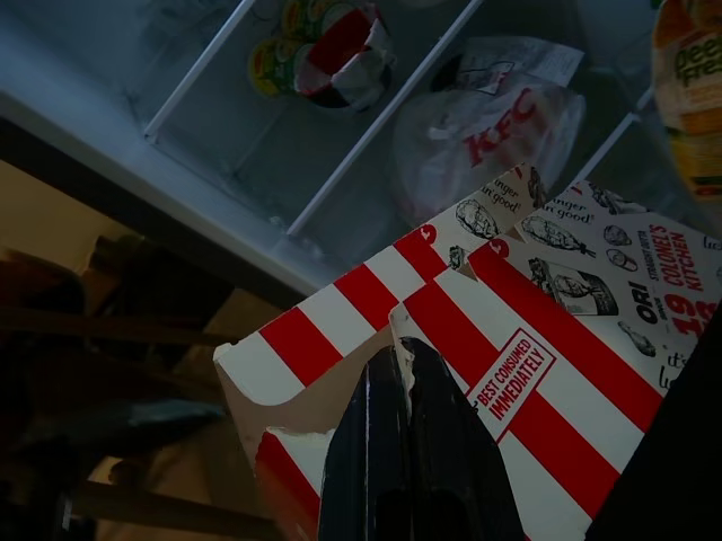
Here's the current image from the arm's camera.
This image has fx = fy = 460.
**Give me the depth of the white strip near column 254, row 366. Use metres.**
0.12

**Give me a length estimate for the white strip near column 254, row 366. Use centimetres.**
2

